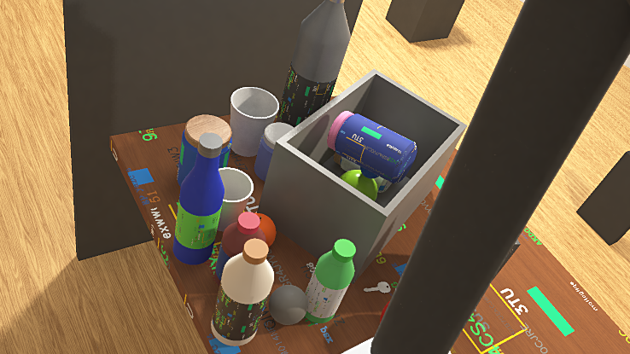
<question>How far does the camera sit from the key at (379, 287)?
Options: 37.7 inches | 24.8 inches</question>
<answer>37.7 inches</answer>
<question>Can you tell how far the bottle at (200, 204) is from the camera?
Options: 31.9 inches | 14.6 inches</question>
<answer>31.9 inches</answer>
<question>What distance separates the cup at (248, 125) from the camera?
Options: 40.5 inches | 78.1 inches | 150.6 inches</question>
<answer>40.5 inches</answer>
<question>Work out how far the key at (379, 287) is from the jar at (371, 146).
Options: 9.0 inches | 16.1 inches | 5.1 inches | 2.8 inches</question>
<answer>9.0 inches</answer>
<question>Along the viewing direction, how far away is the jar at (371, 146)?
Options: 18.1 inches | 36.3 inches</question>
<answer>36.3 inches</answer>
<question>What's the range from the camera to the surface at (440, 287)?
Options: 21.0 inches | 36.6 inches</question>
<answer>21.0 inches</answer>
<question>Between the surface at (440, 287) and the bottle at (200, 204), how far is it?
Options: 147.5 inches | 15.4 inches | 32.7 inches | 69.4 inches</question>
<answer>15.4 inches</answer>
